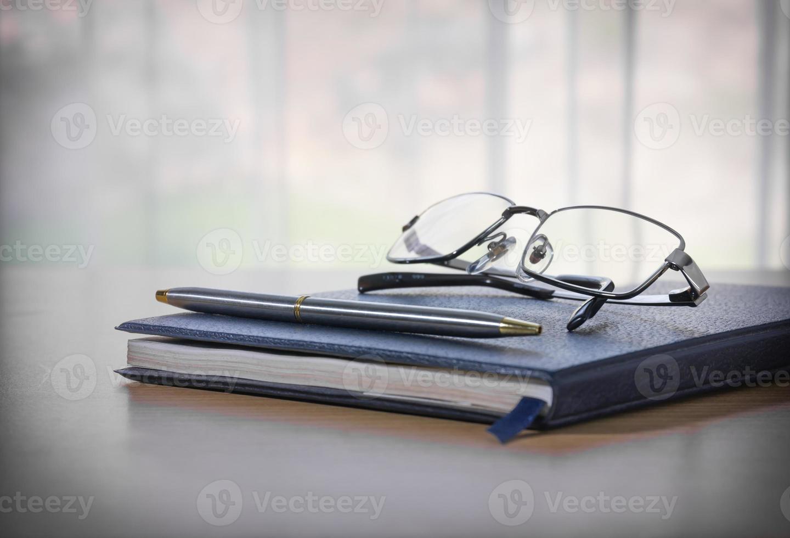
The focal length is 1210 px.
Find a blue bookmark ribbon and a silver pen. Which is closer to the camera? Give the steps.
Blue bookmark ribbon: pixel (517, 419), depth ≈ 35.2 cm
Silver pen: pixel (346, 313), depth ≈ 40.2 cm
Depths: 35.2 < 40.2
Answer: blue bookmark ribbon
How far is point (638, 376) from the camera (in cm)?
37.7
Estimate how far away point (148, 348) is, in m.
0.42
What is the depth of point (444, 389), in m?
0.37
